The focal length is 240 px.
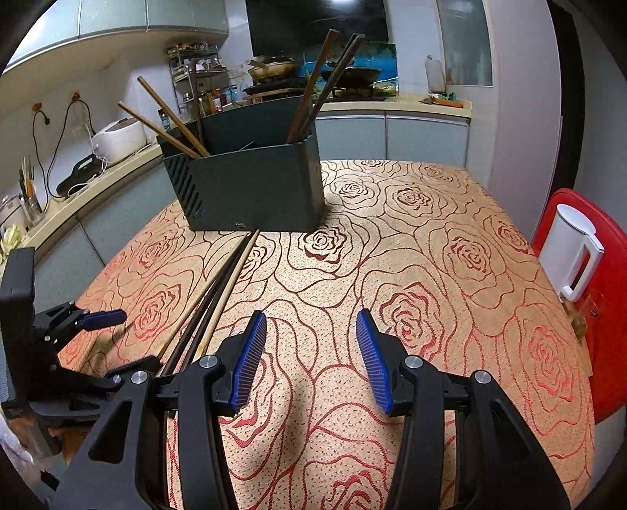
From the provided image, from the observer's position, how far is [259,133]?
0.269m

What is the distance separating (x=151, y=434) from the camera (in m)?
0.044

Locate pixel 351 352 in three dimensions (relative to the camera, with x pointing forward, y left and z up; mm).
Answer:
(170, -30, -71)

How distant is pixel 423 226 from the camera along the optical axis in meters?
0.283

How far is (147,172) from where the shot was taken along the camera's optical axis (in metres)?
0.696

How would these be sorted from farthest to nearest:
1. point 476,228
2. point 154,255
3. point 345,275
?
point 154,255 > point 476,228 > point 345,275

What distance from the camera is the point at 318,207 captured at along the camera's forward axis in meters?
0.305

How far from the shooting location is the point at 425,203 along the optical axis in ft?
1.075

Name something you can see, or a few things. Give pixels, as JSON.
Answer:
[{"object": "rice cooker", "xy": [117, 137]}, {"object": "white jug", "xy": [572, 251]}, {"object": "red chair", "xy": [611, 298]}]

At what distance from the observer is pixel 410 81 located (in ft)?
3.648

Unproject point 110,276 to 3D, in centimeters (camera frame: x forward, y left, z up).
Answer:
(28.7, 32.2, -3.1)

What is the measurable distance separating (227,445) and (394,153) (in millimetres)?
1120

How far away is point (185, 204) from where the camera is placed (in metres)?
0.319

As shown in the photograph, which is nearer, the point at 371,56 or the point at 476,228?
the point at 476,228

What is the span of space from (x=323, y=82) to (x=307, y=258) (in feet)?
4.985

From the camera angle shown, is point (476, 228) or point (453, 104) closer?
point (476, 228)

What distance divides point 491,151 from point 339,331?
86.0 centimetres
